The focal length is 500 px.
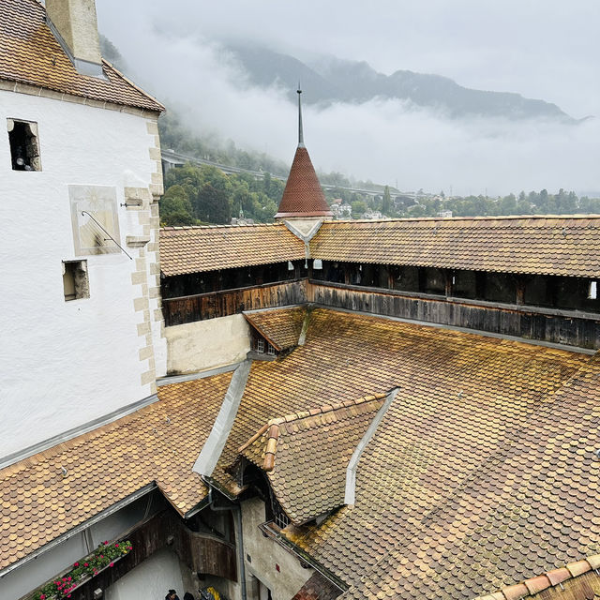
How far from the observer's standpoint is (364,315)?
1585 centimetres

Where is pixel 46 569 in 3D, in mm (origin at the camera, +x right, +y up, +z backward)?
(-5116, -5437, -10109)

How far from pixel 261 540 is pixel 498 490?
17.9ft

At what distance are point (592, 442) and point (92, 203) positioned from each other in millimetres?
11177

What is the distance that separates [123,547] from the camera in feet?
35.6

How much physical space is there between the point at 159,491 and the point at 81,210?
6805 mm

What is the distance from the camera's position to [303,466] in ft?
32.6

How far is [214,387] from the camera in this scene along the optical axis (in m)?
14.7

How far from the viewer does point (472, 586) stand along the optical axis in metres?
7.12

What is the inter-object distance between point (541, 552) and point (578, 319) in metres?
5.68

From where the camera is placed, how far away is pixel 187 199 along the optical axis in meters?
61.1

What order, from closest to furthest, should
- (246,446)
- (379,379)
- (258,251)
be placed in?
(246,446) < (379,379) < (258,251)

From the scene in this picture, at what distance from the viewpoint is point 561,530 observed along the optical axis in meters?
7.36

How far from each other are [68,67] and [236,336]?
8.51m

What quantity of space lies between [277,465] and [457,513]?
3353mm

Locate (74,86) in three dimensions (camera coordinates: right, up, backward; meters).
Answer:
(-4.95, 4.68, -10.99)

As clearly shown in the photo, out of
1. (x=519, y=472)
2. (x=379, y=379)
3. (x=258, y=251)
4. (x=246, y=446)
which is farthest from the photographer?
(x=258, y=251)

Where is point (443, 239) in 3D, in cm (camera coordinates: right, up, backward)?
(396, 167, -1380)

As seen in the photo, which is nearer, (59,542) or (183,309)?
(59,542)

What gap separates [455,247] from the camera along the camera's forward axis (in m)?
13.3

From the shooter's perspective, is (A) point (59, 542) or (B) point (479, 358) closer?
(A) point (59, 542)

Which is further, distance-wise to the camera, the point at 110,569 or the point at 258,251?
the point at 258,251

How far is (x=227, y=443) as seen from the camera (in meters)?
12.4
